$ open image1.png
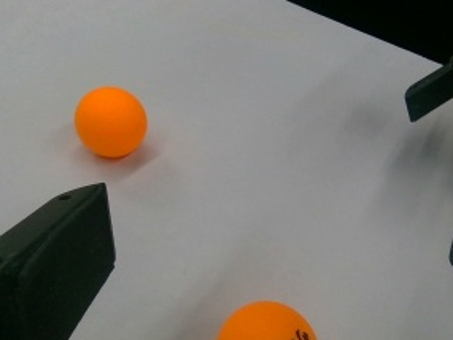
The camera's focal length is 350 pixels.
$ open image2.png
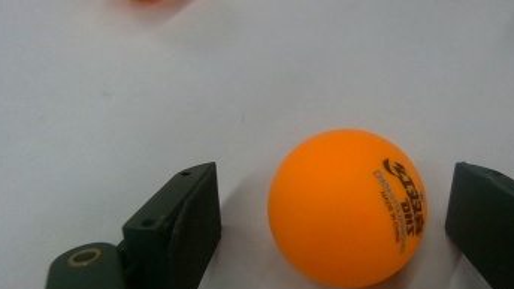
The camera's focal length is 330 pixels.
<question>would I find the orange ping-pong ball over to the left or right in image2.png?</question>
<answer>right</answer>
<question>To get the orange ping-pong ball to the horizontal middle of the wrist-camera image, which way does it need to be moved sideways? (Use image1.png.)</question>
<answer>right</answer>
